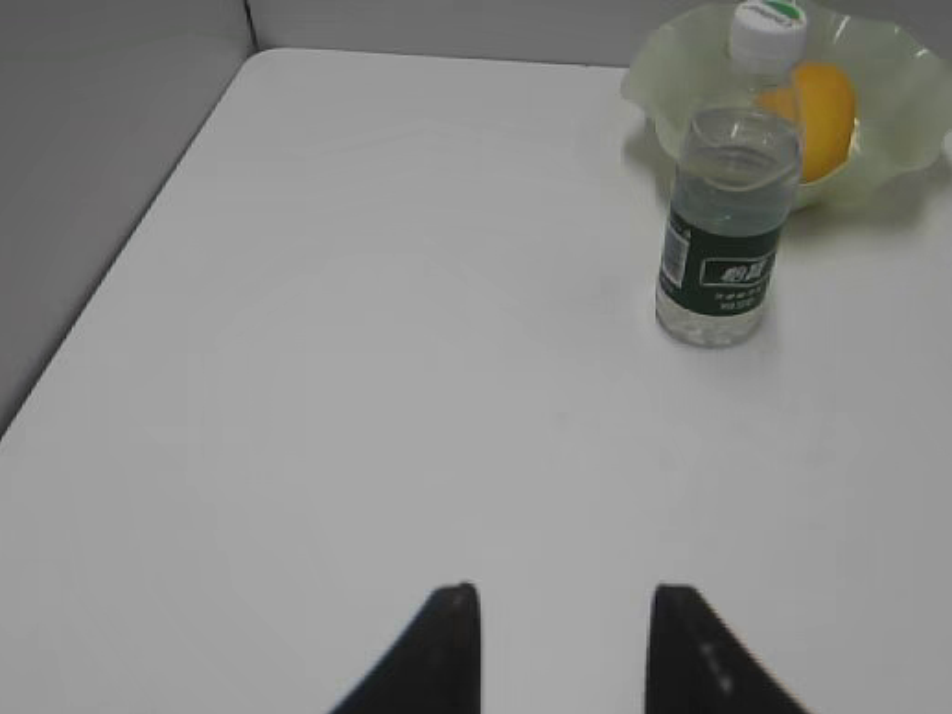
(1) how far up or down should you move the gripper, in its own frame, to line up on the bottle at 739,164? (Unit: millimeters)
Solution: Up: 31 mm.
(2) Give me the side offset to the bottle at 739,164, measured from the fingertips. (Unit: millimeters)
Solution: Right: 86 mm.
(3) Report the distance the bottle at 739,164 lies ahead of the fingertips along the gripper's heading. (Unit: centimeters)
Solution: ~33.0 cm.
